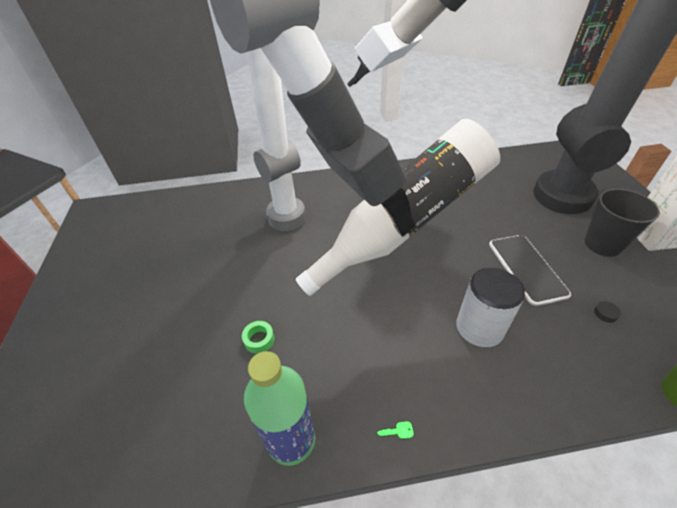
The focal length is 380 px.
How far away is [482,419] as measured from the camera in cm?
51.9

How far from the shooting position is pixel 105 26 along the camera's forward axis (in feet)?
5.398

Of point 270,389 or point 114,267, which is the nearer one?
point 270,389

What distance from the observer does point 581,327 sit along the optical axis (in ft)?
2.006

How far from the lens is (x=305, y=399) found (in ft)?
1.363

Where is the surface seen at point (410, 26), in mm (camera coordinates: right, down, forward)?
(104, -326, 548)

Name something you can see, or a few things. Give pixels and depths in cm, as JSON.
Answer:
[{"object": "bottle", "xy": [279, 409], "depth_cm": 37.9}, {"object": "can", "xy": [489, 306], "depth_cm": 51.9}, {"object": "cap", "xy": [607, 311], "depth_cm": 61.5}]

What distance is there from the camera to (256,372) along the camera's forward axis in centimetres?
35.6

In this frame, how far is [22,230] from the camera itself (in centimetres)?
196.1

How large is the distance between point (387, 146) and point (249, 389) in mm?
277

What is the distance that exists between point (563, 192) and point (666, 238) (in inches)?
7.47

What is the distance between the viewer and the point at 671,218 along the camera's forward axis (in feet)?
2.183

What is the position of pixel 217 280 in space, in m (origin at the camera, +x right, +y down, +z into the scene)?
(-0.221, 0.049, 0.703)

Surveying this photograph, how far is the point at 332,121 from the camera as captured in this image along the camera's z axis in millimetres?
363

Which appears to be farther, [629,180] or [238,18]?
[629,180]

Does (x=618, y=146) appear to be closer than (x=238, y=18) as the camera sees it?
No

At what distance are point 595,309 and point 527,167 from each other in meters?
0.415

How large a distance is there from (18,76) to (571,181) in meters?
2.496
